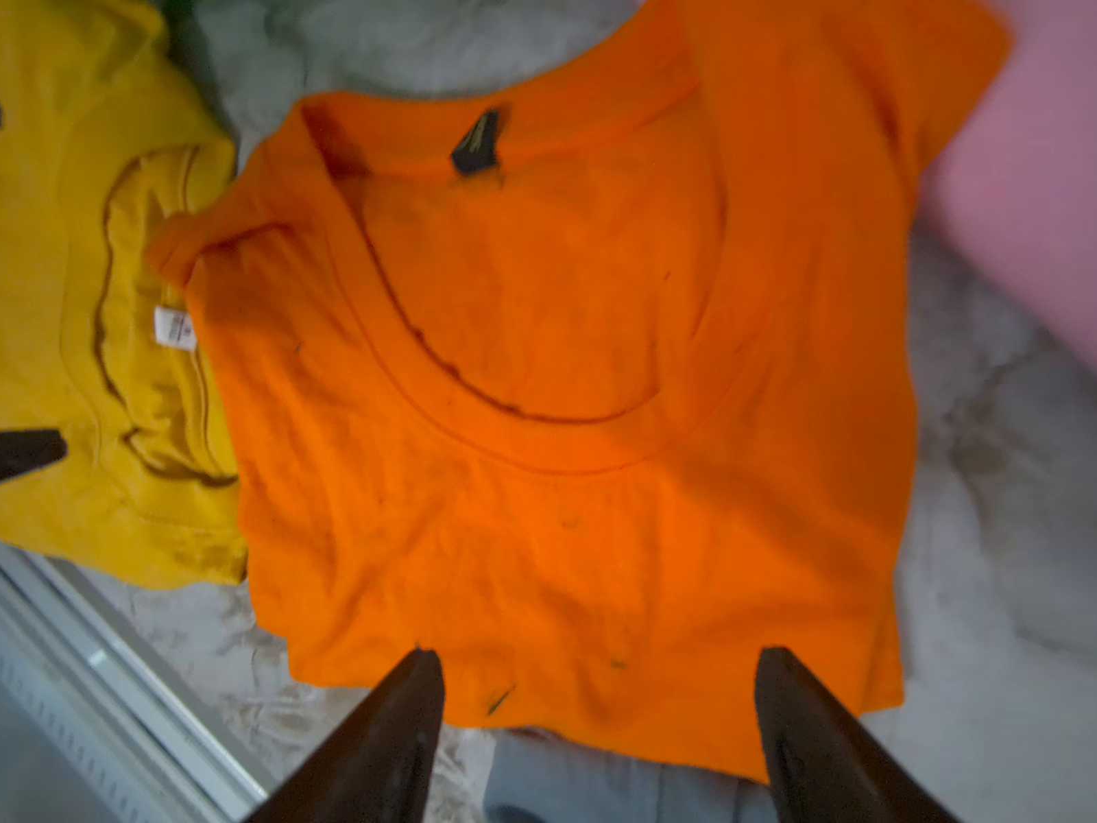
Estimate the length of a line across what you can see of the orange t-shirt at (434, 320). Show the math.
Real size ~ 25.4 cm
Edge pixels: (166, 277), (911, 397)
Size in the image = sqrt((911 - 166)**2 + (397 - 277)**2) = 755 px
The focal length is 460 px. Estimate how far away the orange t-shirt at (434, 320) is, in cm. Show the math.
Depth = focal length * real size / size in the image = 460 * 25.4 / 755 = 15.5 cm
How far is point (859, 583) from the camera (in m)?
0.13
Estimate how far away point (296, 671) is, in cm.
18.9
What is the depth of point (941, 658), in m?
0.14
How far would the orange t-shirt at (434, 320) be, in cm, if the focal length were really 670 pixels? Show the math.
Depth = focal length * real size / size in the image = 670 * 25.4 / 755 = 22.5 cm
